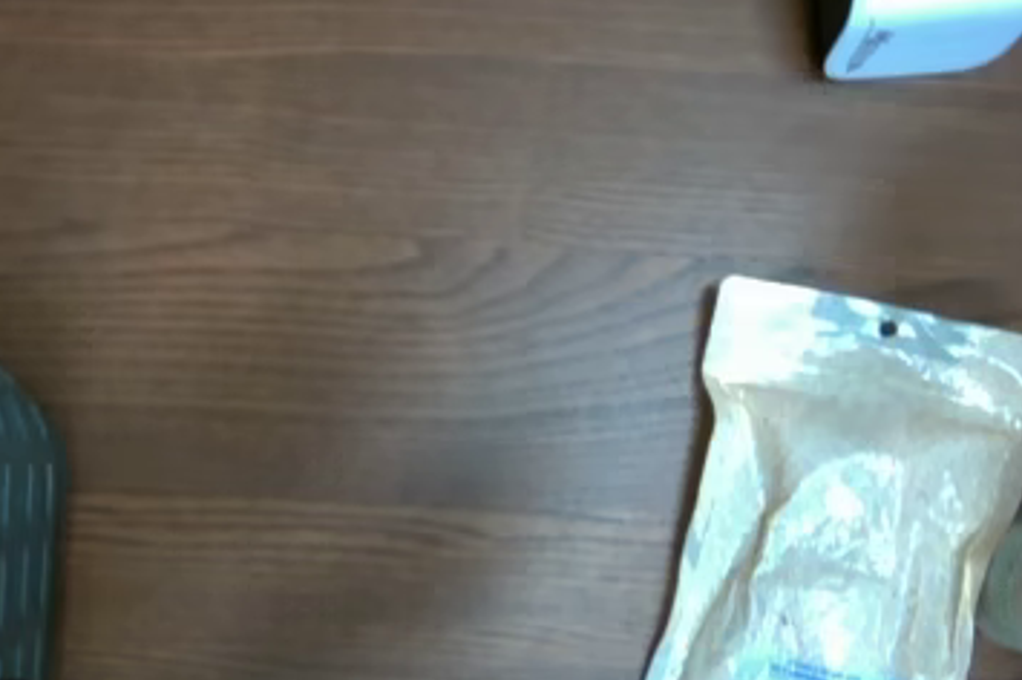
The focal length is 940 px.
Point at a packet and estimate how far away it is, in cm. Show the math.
Position in the image: (882, 401)
Edge pixels: (691, 524), (979, 582)
Apparent size = √((979 − 691)² + (582 − 524)²) = 294 px
Real size ≈ 13.1 cm
Distance = focal length × real size / apparent size = 940 × 13.1 / 294 = 41.9 cm
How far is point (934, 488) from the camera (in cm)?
41.4
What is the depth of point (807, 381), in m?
0.424
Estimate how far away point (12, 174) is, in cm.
42.1
